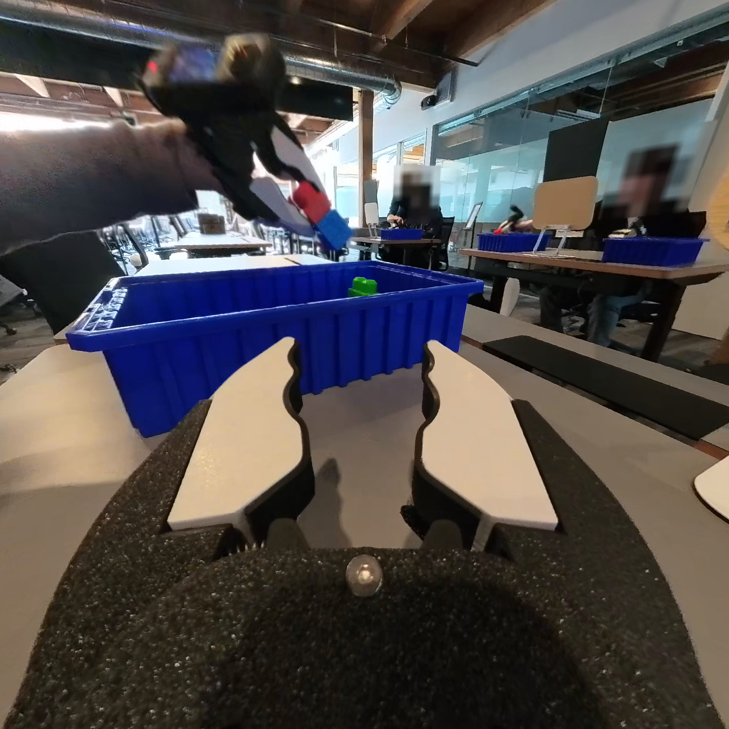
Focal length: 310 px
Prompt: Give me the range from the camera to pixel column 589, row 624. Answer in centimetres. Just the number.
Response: 4.3

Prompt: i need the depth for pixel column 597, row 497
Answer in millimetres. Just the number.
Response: 64

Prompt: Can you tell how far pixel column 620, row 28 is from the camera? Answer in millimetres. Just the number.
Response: 2822

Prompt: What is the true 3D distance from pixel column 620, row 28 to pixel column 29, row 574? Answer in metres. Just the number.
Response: 4.886

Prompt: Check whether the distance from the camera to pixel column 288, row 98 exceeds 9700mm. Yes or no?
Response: no

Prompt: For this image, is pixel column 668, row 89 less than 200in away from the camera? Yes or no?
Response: yes

